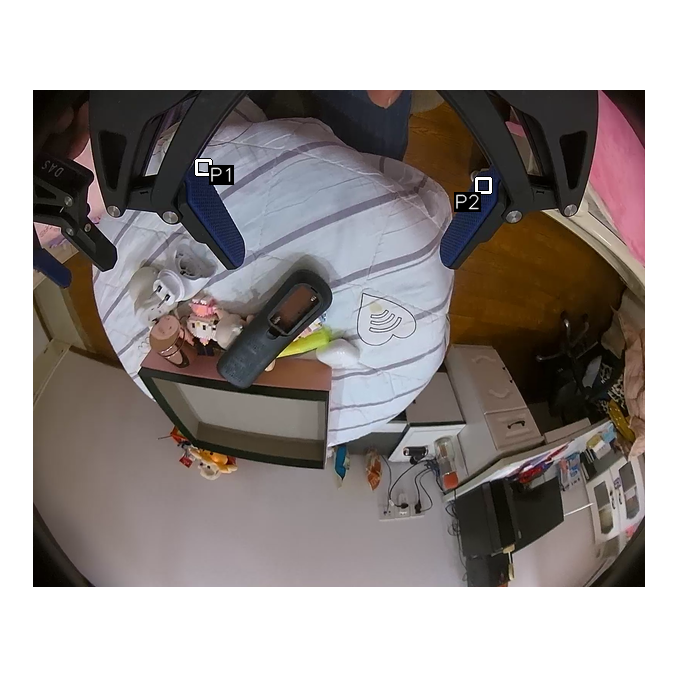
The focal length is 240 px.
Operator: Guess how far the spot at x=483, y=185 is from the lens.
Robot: 0.061 meters from the camera.
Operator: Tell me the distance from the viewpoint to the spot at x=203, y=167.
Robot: 0.143 meters.
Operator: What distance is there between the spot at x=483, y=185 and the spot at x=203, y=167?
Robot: Roughly 0.218 meters.
